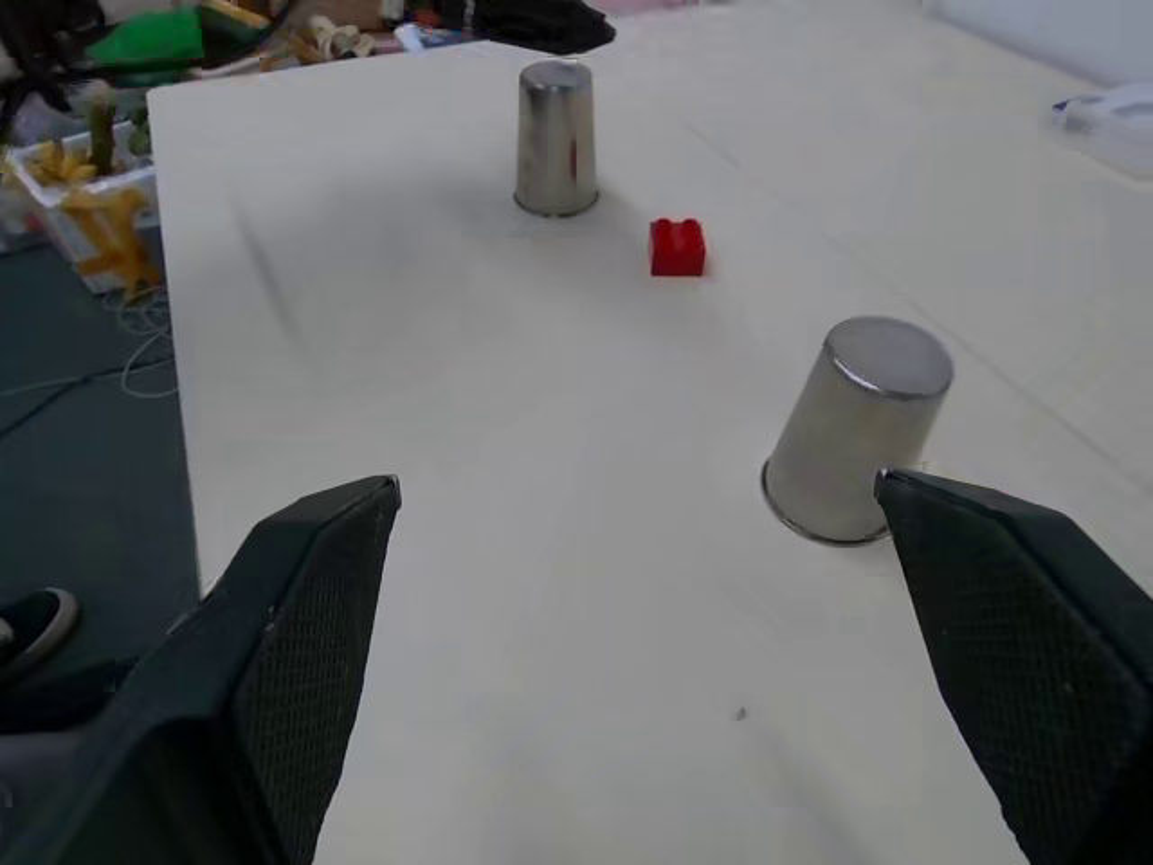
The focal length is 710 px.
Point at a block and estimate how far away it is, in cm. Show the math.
Location: (680, 245)
Edges: (651, 247), (705, 247)
Size in the image = 705 - 651 = 54 px
Actual size: about 3.2 cm
Depth = focal length * actual size / size in the image = 710 * 3.2 / 54 = 42.1 cm
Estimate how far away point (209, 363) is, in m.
0.370
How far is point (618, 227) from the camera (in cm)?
45.5
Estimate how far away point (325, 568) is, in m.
0.074
